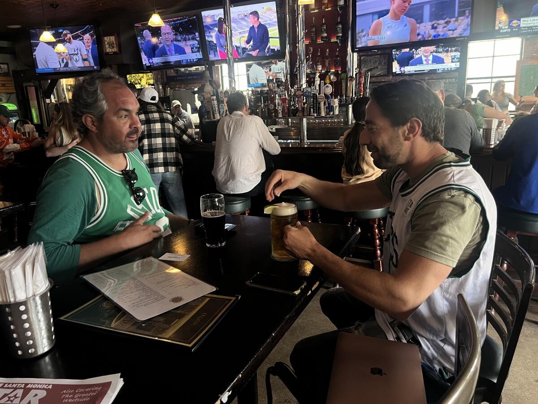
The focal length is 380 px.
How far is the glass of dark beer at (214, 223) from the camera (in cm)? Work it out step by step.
Edges: (211, 193), (215, 247)
True size ≈ 23.0 cm
Size in pixels = √((215 - 211)² + (247 - 193)²) = 54 px
Distance from the camera = focal length × true size / size in pixels = 380 × 23.0 / 54 = 161.9 cm
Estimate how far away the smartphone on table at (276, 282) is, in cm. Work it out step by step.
Edges: (248, 279), (303, 288)
True size ≈ 18.4 cm
Size in pixels = √((303 - 248)² + (288 - 279)²) = 56 px
Distance from the camera = focal length × true size / size in pixels = 380 × 18.4 / 56 = 124.9 cm
